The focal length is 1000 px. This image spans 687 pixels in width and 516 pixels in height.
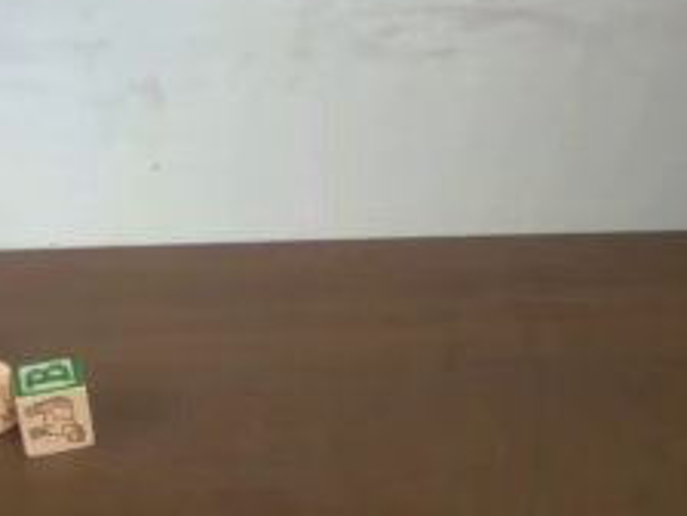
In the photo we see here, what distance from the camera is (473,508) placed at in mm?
390

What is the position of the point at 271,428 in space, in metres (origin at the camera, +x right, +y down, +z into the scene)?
(-0.033, 0.076, 0.440)

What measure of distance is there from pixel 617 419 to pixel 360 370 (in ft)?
0.397

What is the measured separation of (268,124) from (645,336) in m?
0.247

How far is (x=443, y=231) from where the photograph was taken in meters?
0.640

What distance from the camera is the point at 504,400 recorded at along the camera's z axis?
46.3cm

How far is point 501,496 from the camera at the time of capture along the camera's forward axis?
1.300 ft

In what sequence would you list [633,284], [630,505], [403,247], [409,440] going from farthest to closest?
[403,247], [633,284], [409,440], [630,505]

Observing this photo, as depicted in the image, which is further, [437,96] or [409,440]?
[437,96]

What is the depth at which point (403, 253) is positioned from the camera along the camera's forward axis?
2.022 feet

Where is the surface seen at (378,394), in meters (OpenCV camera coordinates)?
(0.016, 0.065, 0.468)

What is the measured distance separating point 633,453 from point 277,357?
6.90 inches

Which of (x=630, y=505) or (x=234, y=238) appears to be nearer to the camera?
(x=630, y=505)

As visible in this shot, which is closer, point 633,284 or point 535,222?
point 633,284

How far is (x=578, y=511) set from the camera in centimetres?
38.8

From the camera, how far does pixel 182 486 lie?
1.313 ft

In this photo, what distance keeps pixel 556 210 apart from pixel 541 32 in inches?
4.36

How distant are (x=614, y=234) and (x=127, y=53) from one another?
1.040 feet

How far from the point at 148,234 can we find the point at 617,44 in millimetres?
300

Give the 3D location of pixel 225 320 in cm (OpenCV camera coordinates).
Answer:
(-6.4, 3.5, 53.5)

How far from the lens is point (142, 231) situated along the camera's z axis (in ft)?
2.061

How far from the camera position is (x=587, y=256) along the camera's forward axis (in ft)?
2.002

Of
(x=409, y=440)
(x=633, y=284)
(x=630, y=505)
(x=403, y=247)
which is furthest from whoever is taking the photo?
(x=403, y=247)
